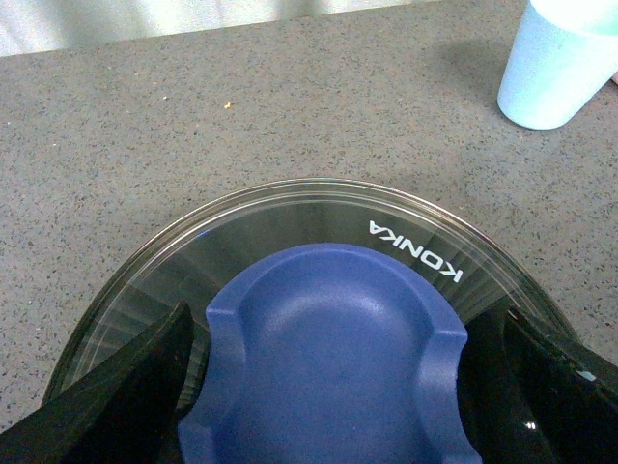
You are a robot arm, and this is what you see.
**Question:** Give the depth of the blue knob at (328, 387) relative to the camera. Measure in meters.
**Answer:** 0.08 meters

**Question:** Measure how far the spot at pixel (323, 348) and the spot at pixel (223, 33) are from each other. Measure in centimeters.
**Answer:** 38 centimeters

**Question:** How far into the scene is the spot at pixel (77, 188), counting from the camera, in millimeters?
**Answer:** 272 millimeters

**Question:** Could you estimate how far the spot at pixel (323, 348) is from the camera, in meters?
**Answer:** 0.09 meters

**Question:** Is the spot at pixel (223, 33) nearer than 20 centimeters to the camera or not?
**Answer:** Nope

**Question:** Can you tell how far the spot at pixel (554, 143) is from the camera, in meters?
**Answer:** 0.29 meters

